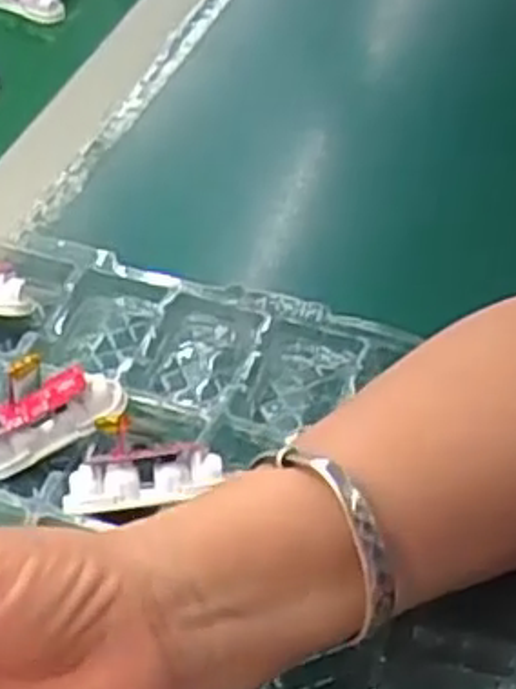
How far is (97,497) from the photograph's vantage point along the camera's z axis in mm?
378

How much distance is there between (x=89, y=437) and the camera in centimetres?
40.3

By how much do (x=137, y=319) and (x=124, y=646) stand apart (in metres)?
0.220

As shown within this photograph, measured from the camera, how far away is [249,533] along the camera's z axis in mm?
296

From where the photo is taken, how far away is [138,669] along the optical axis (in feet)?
0.895

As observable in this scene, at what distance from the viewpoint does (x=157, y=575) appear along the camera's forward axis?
0.282 m

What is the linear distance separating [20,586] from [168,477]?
0.410 ft

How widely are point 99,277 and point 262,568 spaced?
8.46 inches

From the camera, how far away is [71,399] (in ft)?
1.304

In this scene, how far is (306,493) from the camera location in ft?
1.007

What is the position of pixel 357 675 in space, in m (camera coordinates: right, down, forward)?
(0.033, 0.110, 0.340)

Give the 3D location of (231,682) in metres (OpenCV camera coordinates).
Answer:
(-0.007, 0.097, 0.291)

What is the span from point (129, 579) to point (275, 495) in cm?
5.3

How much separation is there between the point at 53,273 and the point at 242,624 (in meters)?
0.244

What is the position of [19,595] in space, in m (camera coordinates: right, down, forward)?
(-0.060, 0.063, 0.257)

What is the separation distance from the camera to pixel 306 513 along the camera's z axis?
11.93 inches

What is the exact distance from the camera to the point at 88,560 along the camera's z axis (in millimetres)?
274
